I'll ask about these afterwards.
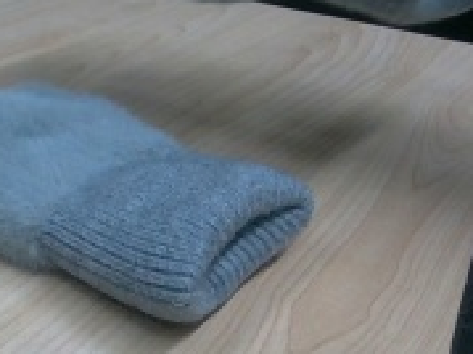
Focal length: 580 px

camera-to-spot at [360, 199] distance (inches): 11
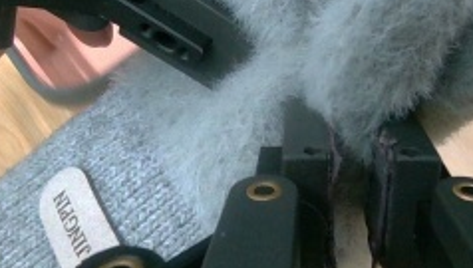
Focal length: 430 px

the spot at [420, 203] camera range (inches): 3
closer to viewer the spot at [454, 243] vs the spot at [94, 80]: spot at [454, 243]
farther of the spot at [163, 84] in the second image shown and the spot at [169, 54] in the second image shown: spot at [163, 84] in the second image shown
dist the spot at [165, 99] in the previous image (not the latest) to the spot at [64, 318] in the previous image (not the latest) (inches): 7
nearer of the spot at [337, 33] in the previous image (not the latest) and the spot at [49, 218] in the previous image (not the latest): spot at [49, 218] in the previous image (not the latest)
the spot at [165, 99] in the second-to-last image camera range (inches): 14
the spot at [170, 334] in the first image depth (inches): 7
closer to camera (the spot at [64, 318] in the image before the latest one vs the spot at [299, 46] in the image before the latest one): spot at [64, 318] in the image before the latest one
